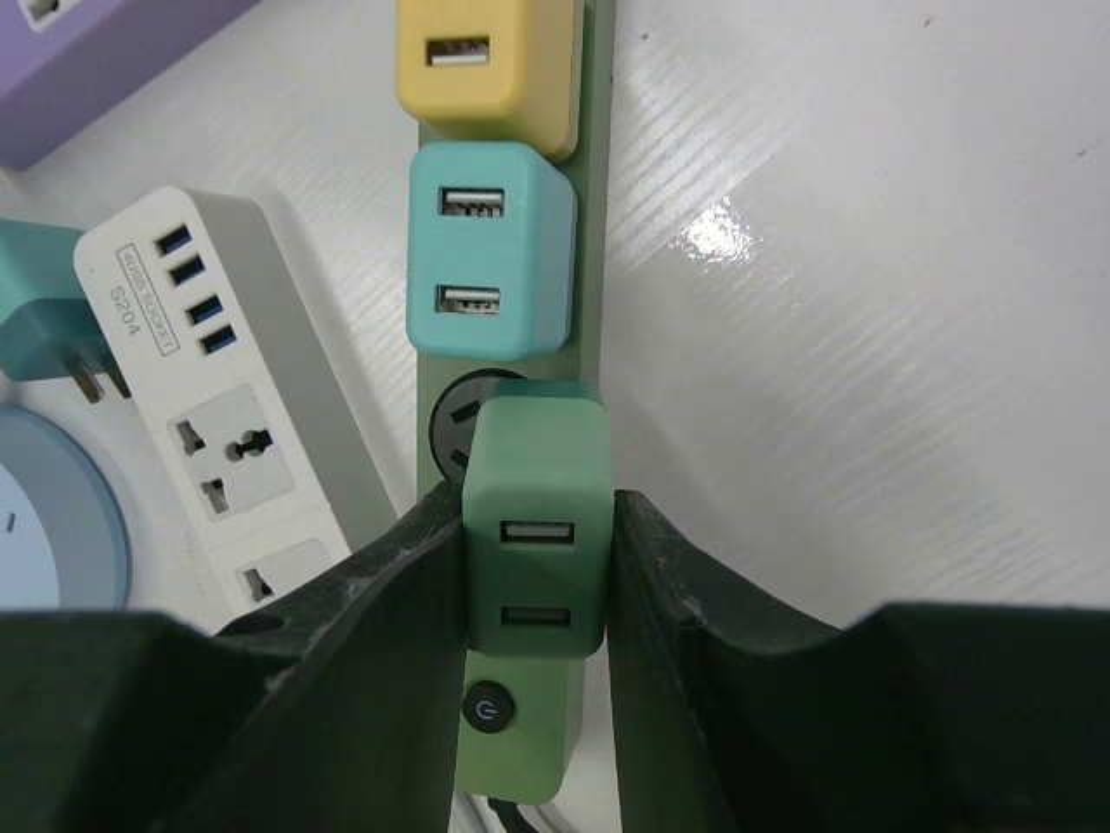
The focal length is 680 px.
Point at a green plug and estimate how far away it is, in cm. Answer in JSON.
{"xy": [535, 502], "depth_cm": 11.3}
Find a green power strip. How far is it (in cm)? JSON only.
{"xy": [519, 764], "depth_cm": 19.7}
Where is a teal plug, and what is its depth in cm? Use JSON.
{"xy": [489, 254], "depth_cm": 12.3}
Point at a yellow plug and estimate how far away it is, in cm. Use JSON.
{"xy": [488, 68], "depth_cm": 11.8}
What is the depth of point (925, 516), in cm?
18.7
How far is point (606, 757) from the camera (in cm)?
22.2
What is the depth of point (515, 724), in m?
0.195
